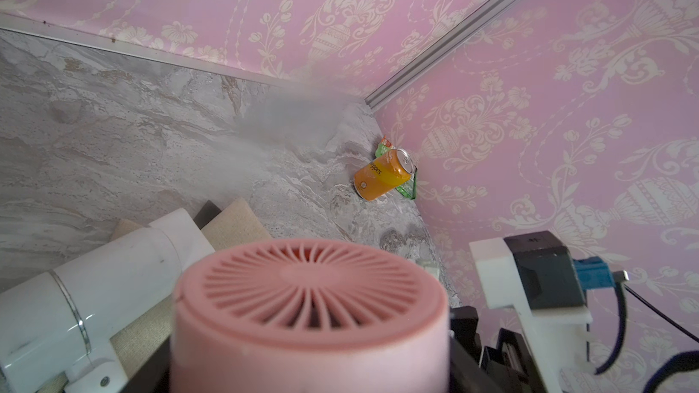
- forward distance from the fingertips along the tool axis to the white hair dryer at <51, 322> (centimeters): 6.1
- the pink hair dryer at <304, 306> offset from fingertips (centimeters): 0.1 to the left; 2.8 up; 1.6 back
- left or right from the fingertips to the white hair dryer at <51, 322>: left
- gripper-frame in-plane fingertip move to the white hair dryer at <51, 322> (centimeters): 16.9 to the left; 8.7 down
